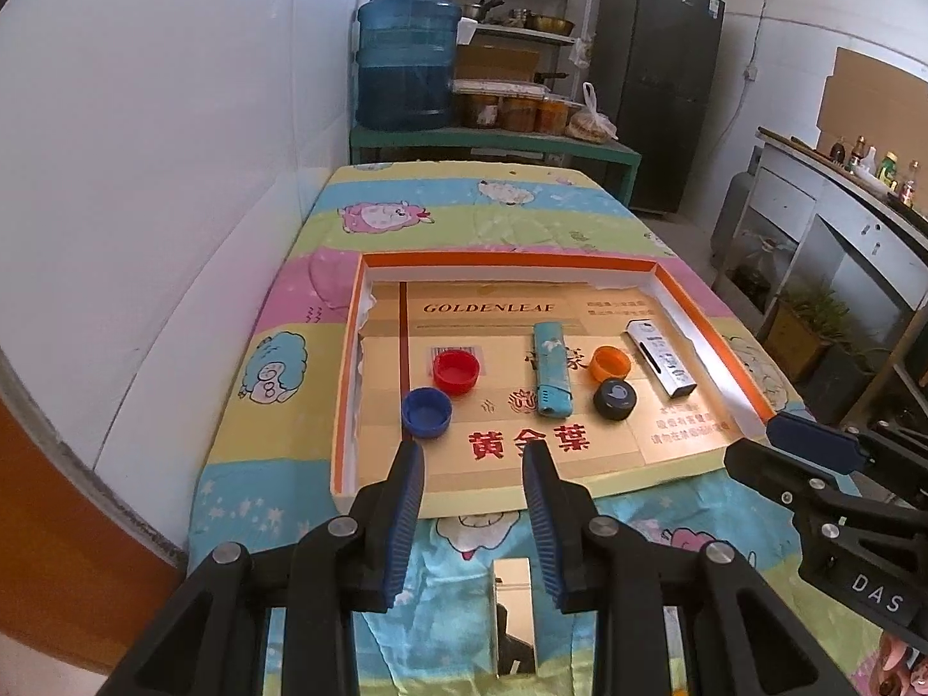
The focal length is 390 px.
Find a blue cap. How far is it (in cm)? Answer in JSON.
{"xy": [425, 410], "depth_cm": 23.9}
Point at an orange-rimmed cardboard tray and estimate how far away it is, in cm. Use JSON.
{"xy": [418, 303], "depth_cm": 33.0}
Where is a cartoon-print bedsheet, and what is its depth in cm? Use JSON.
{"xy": [262, 490], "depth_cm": 19.2}
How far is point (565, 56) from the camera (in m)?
1.68
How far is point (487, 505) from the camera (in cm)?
18.8
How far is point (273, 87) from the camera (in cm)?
30.6
